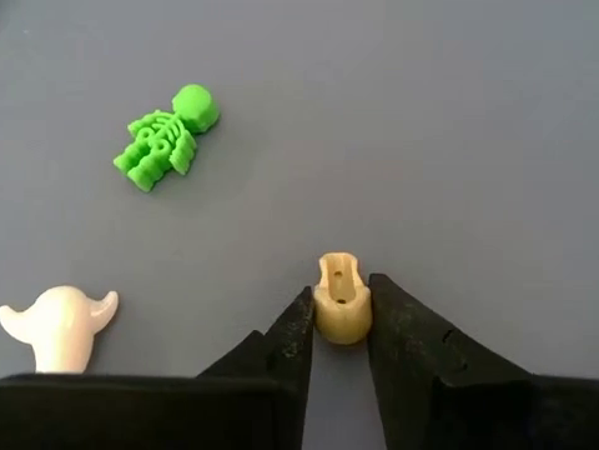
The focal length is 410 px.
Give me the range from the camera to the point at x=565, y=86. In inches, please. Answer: I'd say 5.1 in.
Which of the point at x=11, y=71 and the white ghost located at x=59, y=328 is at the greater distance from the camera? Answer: The point at x=11, y=71 is more distant.
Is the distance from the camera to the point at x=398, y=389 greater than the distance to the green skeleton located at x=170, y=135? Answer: no
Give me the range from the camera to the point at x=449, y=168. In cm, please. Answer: I'd say 12.1 cm.
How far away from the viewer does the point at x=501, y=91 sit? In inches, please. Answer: I'd estimate 5.1 in.
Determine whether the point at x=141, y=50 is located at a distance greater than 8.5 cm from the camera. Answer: yes
